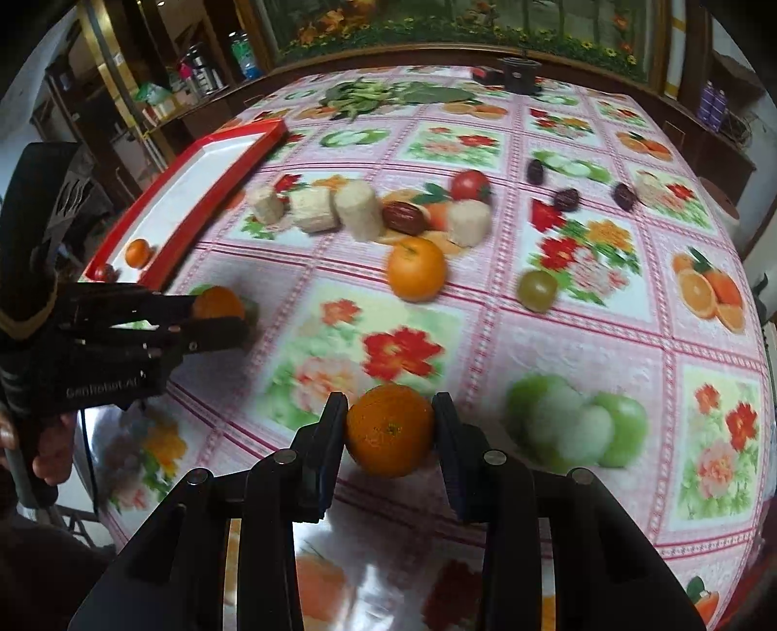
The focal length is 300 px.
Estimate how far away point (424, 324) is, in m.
0.163
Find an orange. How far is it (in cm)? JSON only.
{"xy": [389, 425], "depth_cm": 9.6}
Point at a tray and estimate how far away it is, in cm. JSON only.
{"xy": [171, 213], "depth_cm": 29.4}
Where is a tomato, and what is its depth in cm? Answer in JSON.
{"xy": [467, 185], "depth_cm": 18.3}
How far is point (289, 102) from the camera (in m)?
0.448
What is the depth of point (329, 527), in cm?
11.4
